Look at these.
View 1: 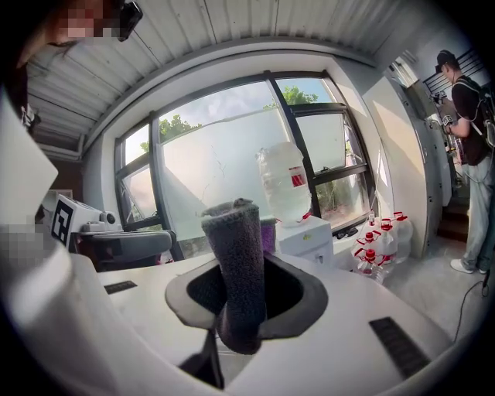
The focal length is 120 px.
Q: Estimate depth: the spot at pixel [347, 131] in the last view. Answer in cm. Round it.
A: Roughly 117 cm.
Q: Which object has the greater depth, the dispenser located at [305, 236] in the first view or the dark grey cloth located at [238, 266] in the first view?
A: The dispenser.
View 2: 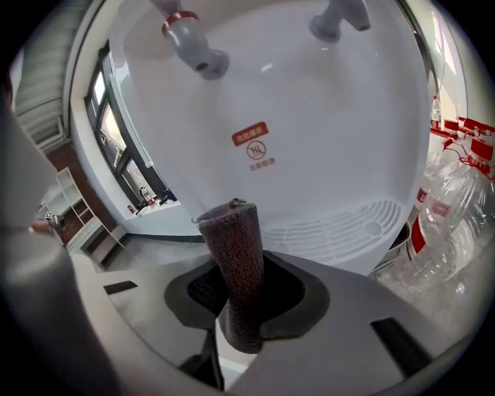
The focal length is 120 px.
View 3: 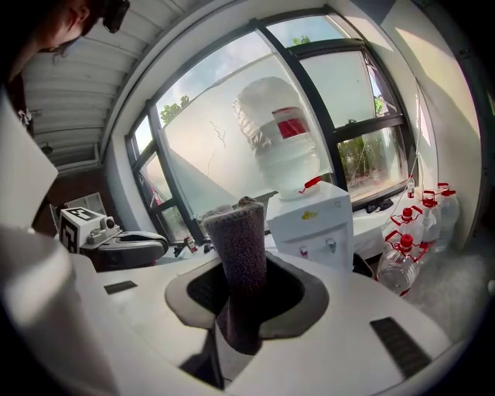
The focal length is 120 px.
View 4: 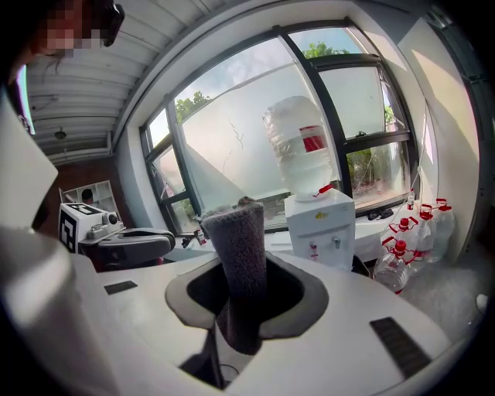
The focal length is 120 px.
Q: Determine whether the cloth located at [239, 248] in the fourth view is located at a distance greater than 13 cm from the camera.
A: Nope.
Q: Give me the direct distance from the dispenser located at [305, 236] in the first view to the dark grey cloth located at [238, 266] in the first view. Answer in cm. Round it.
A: Roughly 58 cm.
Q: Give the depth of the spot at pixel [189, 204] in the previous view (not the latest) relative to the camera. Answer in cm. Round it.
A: Roughly 144 cm.
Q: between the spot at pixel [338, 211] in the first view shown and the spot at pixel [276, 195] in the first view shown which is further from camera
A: The spot at pixel [338, 211] in the first view shown.
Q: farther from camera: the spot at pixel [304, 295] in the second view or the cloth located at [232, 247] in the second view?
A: The cloth located at [232, 247] in the second view.
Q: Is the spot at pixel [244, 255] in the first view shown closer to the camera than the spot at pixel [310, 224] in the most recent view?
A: Yep.
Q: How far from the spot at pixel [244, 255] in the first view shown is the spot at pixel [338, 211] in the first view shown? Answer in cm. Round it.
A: Roughly 173 cm.
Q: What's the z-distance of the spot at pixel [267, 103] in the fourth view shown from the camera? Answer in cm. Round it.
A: Roughly 95 cm.
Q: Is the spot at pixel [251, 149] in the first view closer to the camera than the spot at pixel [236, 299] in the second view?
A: Nope.
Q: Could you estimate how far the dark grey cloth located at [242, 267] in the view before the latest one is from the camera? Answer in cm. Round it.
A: Roughly 7 cm.
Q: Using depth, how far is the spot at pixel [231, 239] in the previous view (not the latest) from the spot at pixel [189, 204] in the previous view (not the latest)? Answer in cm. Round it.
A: Roughly 156 cm.
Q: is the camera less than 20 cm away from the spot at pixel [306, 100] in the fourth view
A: Nope.
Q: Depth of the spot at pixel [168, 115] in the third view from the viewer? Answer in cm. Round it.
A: Roughly 115 cm.
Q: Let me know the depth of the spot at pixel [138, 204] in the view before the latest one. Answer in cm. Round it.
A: Roughly 157 cm.
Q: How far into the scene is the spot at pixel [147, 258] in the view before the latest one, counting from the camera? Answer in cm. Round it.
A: Roughly 13 cm.
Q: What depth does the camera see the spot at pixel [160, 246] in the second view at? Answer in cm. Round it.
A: Roughly 108 cm.
